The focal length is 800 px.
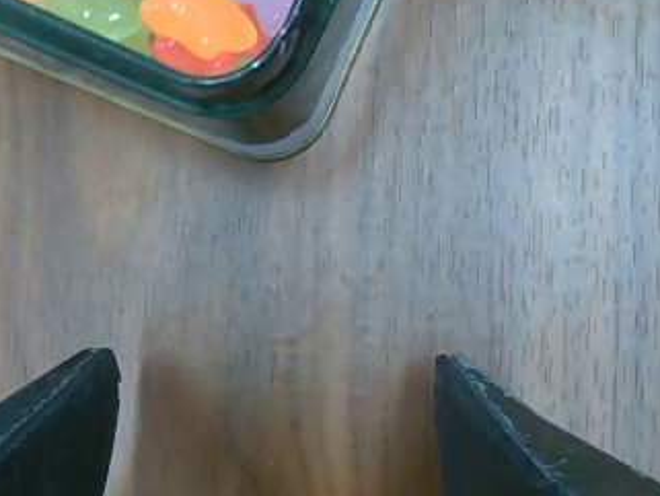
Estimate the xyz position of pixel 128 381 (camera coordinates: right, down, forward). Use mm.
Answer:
(-43, 28, 169)

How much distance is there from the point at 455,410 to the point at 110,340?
0.255 feet

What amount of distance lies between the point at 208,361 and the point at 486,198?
0.067 metres

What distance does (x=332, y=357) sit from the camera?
0.166 metres

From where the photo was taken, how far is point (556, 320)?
0.163 m

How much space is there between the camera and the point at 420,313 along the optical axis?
165 millimetres

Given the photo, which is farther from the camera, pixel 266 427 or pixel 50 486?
pixel 266 427

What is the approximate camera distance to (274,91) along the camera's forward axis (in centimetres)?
12.6

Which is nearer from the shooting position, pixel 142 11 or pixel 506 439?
pixel 506 439

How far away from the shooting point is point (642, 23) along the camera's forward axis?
16.6 centimetres

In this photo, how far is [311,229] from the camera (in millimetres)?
168

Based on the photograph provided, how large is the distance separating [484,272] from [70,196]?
0.294 feet

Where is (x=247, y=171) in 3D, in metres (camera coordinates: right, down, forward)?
(-0.018, -0.016, 0.170)

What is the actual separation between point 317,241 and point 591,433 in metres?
0.067

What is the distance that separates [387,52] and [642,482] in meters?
0.107

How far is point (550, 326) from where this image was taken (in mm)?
163

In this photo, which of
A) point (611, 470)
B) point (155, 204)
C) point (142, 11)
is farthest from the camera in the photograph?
point (155, 204)

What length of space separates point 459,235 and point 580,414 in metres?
0.043

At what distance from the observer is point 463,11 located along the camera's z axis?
6.66 inches

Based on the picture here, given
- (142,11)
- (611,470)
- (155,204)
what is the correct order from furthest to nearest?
(155,204)
(142,11)
(611,470)

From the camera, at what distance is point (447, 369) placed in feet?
0.463

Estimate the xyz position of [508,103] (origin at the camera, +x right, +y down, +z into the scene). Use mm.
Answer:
(37, -30, 167)

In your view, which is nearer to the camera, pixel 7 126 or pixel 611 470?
pixel 611 470
